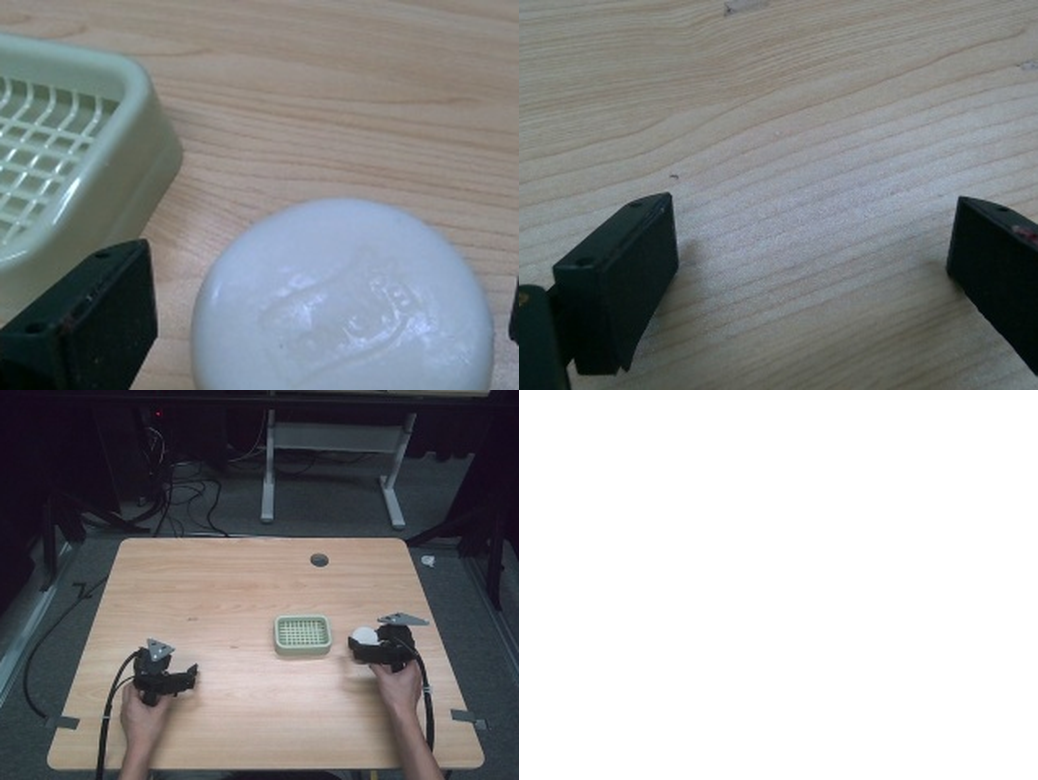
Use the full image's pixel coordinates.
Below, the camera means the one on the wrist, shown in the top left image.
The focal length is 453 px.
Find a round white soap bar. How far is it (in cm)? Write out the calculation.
Pixel: (341, 343)
Opposite edges: (191, 348), (492, 348)
Size in the image = 492 - 191 = 301 px
Actual size ≈ 6.1 cm
Distance from the camera = focal length × actual size / size in the image = 453 × 6.1 / 301 = 9.2 cm
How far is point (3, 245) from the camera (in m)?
0.112
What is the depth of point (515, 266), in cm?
13.7
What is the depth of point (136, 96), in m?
0.136
